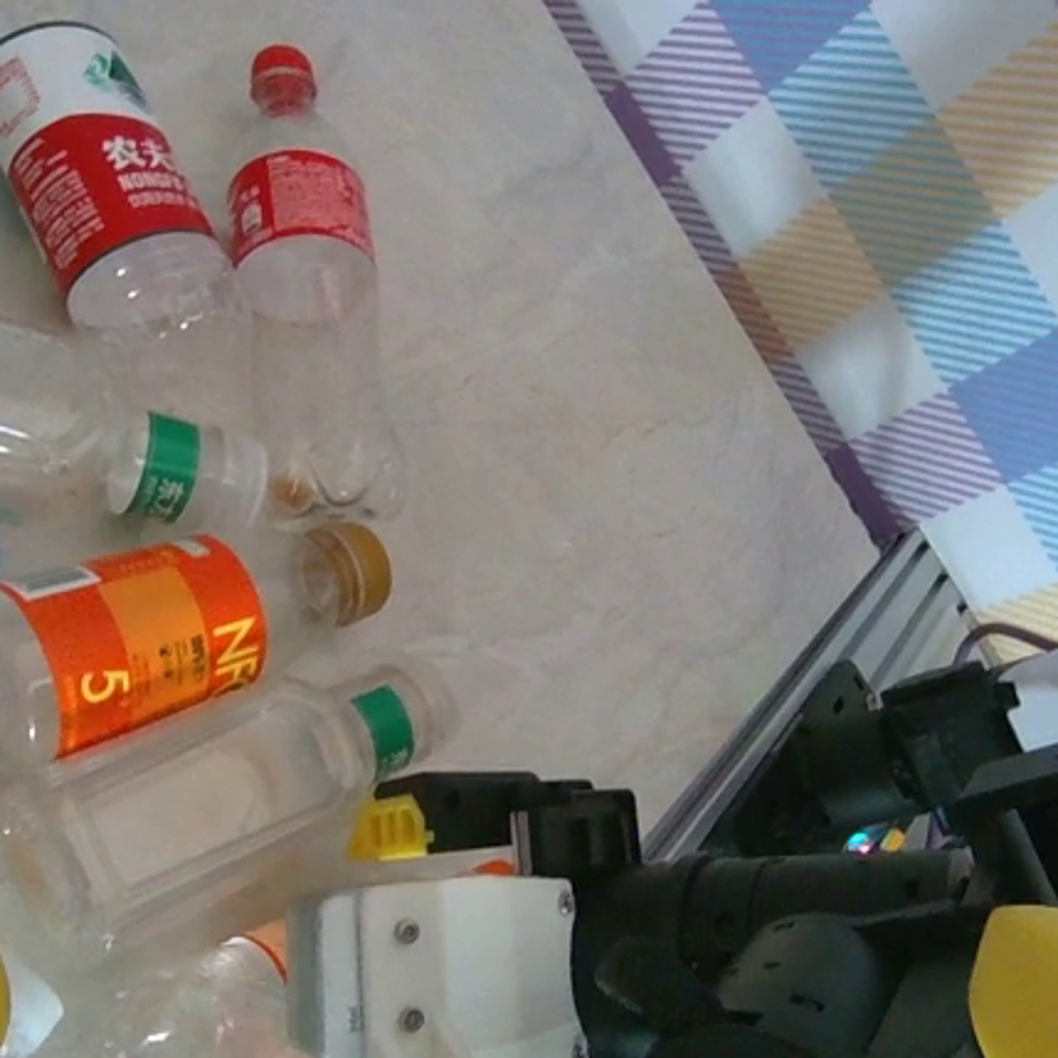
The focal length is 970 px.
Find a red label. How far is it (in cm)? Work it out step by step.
Location: (292, 191)
Edges: (230, 207), (363, 200)
Apparent size = sqrt((363 - 230)^2 + (207 - 200)^2) = 133 px
True size ≈ 5.7 cm
Depth = focal length * true size / apparent size = 970 * 5.7 / 133 = 41.6 cm
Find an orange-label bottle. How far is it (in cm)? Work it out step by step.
Location: (151, 630)
Edges: (115, 556), (172, 711)
Apparent size = sqrt((172 - 115)^2 + (711 - 556)^2) = 165 px
True size ≈ 5.2 cm
Depth = focal length * true size / apparent size = 970 * 5.2 / 165 = 30.6 cm
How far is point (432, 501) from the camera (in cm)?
47.2
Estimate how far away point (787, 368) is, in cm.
80.9
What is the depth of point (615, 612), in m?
0.52
